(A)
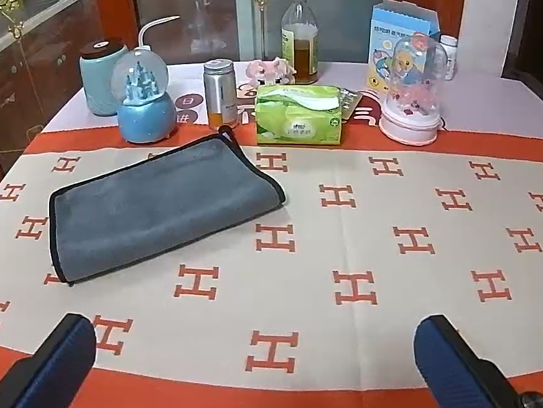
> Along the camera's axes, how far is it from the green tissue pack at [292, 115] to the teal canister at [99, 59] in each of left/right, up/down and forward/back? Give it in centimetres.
34.6 to the left, 13.8 up and 7.0 forward
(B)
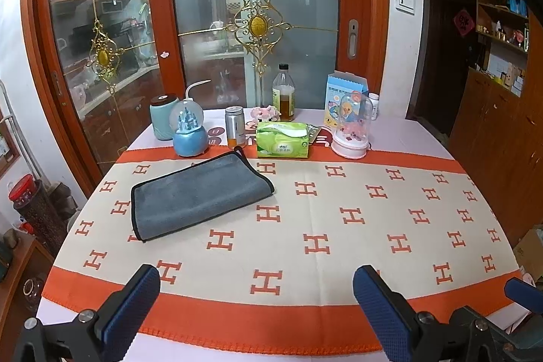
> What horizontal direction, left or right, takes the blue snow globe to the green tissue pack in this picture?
right
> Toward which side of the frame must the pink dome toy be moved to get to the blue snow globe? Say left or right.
left
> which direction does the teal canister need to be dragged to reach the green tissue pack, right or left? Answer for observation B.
right
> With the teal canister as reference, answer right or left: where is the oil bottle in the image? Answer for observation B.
right
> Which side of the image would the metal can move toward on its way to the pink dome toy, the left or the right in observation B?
right
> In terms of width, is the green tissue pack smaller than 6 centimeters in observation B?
no
